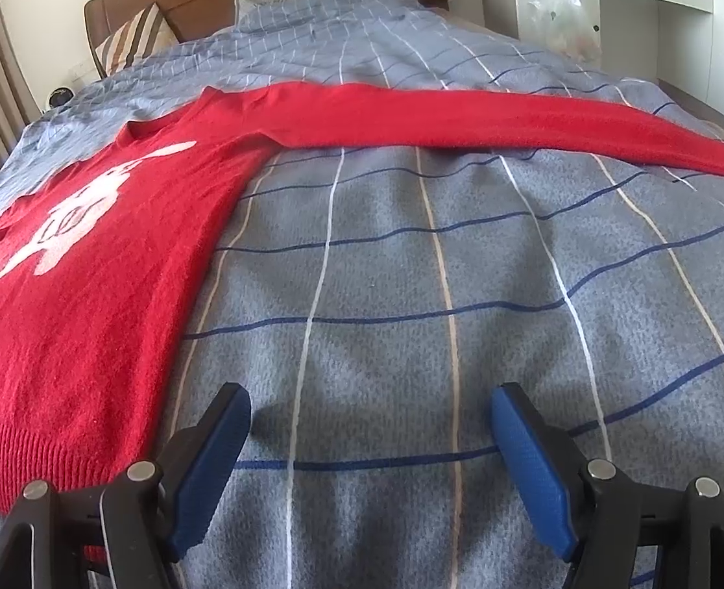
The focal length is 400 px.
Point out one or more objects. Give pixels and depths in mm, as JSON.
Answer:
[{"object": "blue-grey checked cover", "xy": [493, 293], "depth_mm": 141}, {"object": "sweater", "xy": [91, 280], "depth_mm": 186}]

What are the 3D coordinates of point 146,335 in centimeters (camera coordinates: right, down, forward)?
(-9.0, 1.7, 14.8)

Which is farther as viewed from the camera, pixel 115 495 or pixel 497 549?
pixel 497 549

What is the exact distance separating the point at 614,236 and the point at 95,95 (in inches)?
60.85

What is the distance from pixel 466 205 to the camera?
182 millimetres

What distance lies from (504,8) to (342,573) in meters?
1.881

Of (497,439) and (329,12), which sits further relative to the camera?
(329,12)

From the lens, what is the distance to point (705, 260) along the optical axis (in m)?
0.114

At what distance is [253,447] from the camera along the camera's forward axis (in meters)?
0.114

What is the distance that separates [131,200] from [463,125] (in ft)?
0.804

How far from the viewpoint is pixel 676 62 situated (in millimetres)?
1448

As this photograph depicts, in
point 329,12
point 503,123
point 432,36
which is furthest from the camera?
point 329,12

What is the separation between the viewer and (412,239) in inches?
6.65

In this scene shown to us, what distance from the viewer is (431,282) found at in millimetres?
149

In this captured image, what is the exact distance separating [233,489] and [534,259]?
13.8 cm

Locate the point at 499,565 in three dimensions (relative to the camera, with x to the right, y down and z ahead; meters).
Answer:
(0.037, 0.075, 0.087)

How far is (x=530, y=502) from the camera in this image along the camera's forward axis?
3.03 inches

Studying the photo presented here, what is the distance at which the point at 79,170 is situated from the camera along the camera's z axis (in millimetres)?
419
